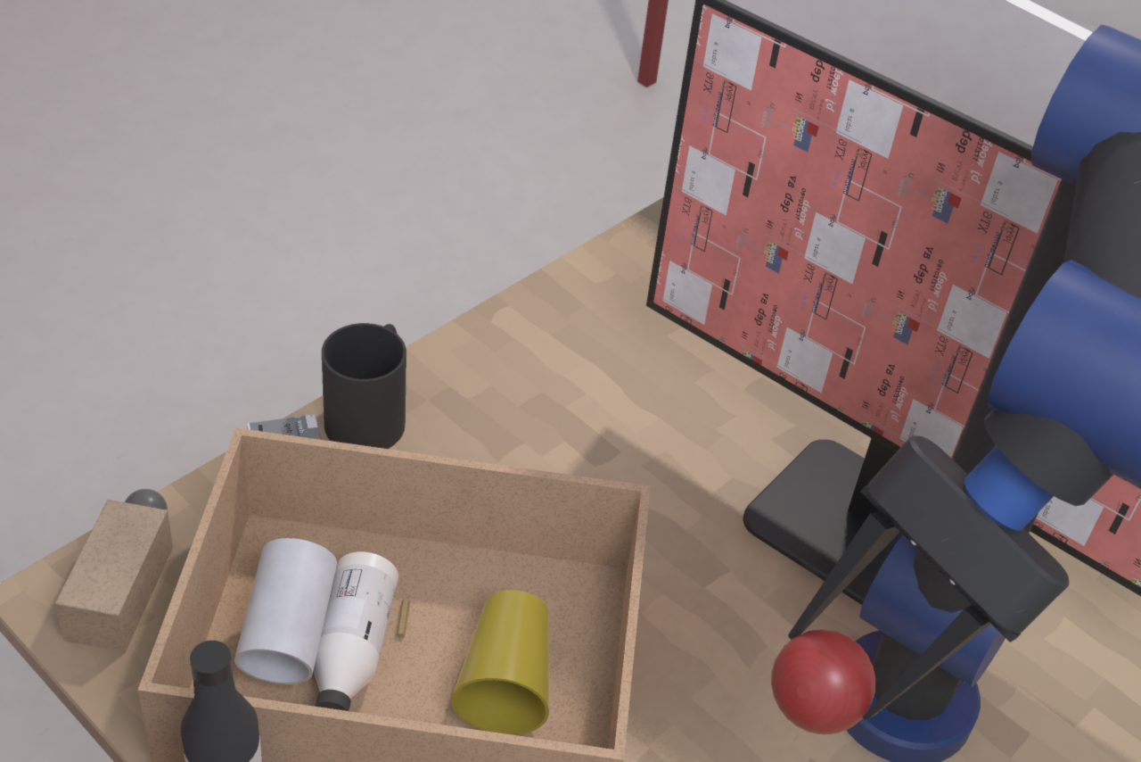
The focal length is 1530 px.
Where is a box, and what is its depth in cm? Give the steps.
Pixel: (114, 575)
Edges: (82, 644), (145, 506)
Size in the image = √((145 - 82)² + (644 - 506)²) = 152 px
Actual size ≈ 13.9 cm
Depth = focal length × actual size / size in the image = 1530 × 13.9 / 152 = 139.9 cm
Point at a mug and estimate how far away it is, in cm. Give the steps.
Pixel: (286, 611)
Edges: (269, 682), (304, 541)
Size in the image = √((304 - 269)² + (682 - 541)²) = 145 px
Actual size ≈ 13.0 cm
Depth = focal length × actual size / size in the image = 1530 × 13.0 / 145 = 137.2 cm
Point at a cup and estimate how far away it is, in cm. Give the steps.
Pixel: (506, 658)
Edges: (463, 662), (548, 662)
Size in the image = 548 - 463 = 85 px
Actual size ≈ 7.5 cm
Depth = focal length × actual size / size in the image = 1530 × 7.5 / 85 = 135.0 cm
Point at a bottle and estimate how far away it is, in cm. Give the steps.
Pixel: (354, 627)
Edges: (324, 625), (383, 638)
Size in the image = √((383 - 324)² + (638 - 625)²) = 60 px
Actual size ≈ 5.5 cm
Depth = focal length × actual size / size in the image = 1530 × 5.5 / 60 = 140.2 cm
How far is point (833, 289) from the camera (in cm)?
144.5
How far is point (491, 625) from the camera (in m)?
1.380
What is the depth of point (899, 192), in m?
1.336
